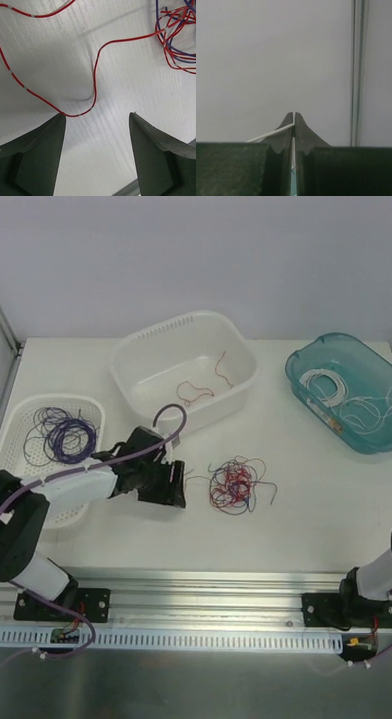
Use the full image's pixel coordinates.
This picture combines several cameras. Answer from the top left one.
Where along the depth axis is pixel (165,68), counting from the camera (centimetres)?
The depth is 18.3 centimetres.
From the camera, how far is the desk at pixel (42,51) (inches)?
Roughly 5.1 inches.
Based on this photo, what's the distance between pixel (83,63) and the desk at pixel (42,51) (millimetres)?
It's about 33 millimetres.
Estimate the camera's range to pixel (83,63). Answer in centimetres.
That's 14.5 centimetres.
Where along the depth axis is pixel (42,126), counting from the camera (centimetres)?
It's roughly 11.0 centimetres from the lens.
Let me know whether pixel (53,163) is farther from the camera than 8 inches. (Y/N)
N
